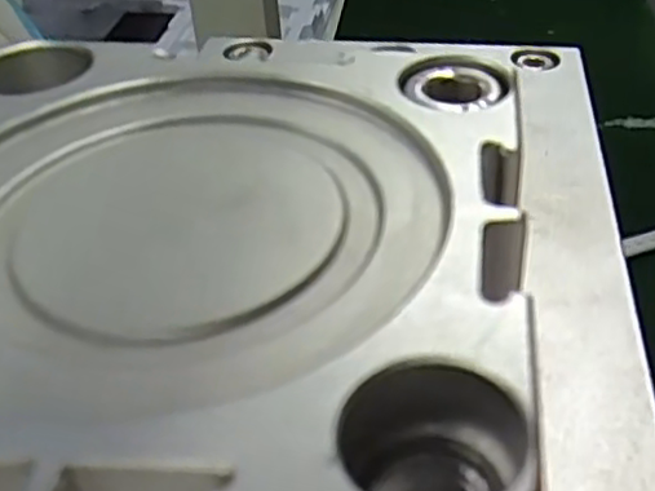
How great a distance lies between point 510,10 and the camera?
30.57 inches

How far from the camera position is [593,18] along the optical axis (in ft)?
2.468

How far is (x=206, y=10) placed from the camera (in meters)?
0.467

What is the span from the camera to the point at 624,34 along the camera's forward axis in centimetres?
74.0

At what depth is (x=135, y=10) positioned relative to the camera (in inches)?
28.96

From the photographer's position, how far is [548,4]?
2.521 ft

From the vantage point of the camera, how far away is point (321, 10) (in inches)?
27.95

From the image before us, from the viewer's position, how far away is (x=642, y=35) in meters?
0.738

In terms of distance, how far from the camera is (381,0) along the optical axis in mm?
798
